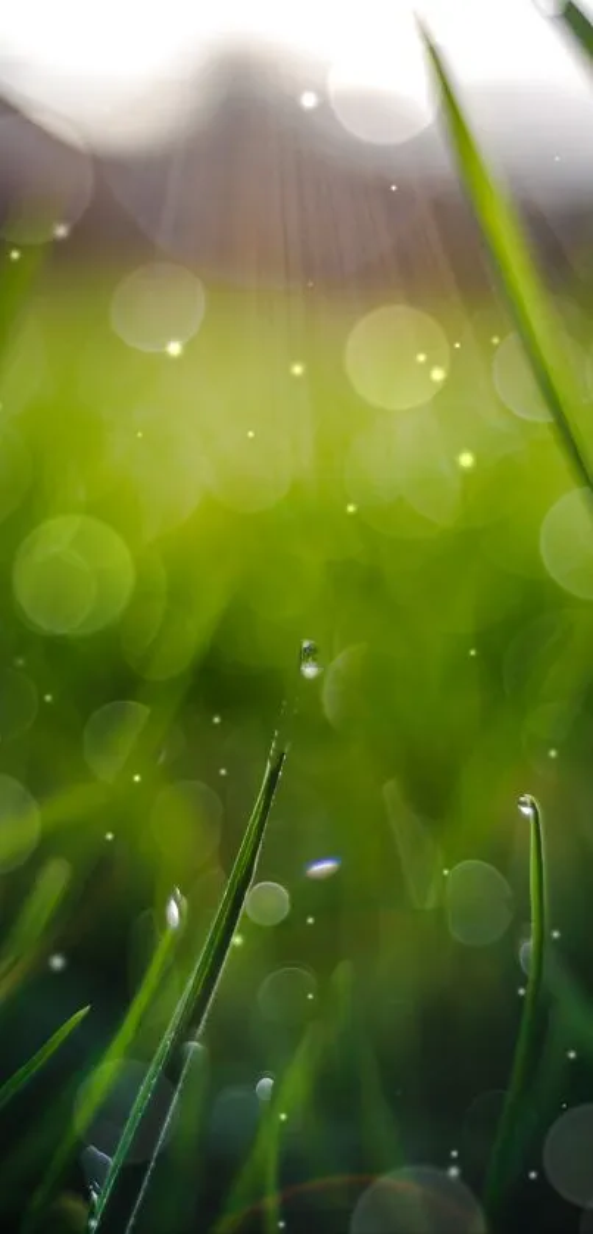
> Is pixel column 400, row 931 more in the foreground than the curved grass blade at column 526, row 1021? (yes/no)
no
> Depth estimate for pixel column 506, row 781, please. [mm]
223 mm
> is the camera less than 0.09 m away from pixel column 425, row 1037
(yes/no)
no
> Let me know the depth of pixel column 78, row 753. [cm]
22.7 cm
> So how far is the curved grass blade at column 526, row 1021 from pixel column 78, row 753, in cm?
8.7 cm
